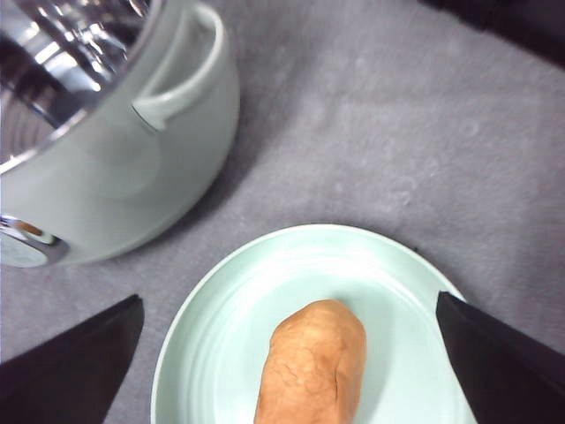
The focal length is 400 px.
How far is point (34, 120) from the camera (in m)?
0.351
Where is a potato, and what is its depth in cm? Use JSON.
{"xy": [312, 371], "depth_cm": 20.2}
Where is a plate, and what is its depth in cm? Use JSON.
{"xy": [213, 357], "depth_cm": 26.6}
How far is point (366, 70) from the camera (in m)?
0.342
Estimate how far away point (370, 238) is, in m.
0.255
